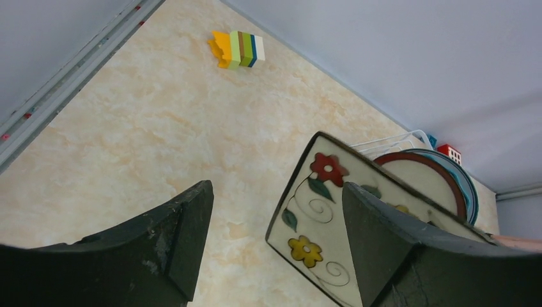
### Which direction and how far sideways to align the fingertips with the square leaf-patterned plate located at column 305, row 236?
0.038 m right

### Would moving the gripper 0.036 m in its pointing direction leave it still before the square leaf-patterned plate located at column 305, row 236?
Yes

